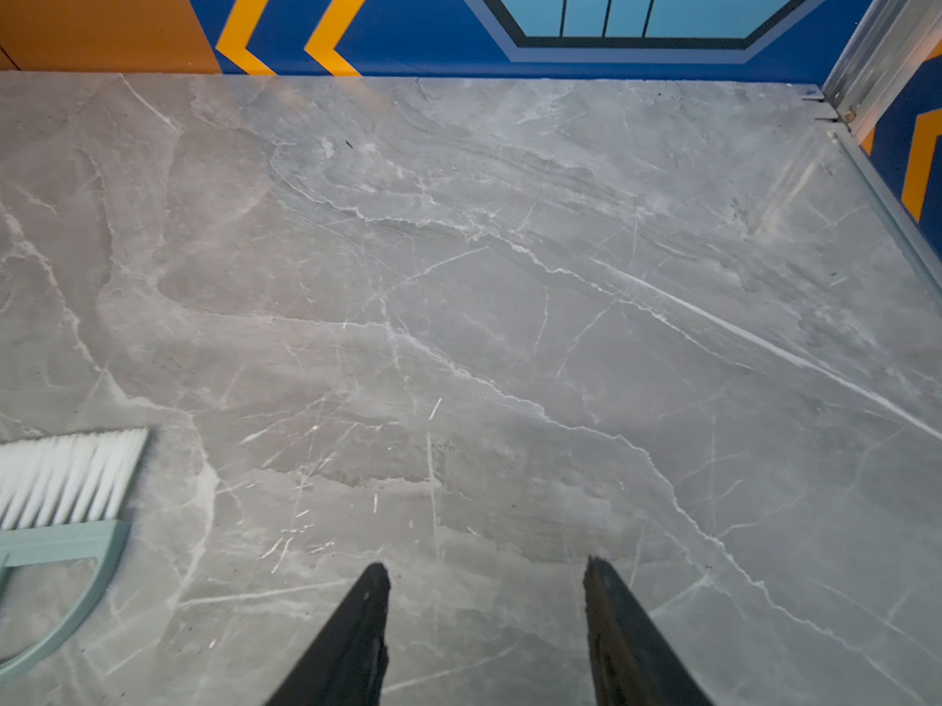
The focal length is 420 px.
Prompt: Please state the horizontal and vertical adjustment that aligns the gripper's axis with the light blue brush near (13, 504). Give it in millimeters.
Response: It's 204 mm left and 52 mm down.

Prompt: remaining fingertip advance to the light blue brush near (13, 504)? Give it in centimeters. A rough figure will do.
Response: 7 cm ahead.

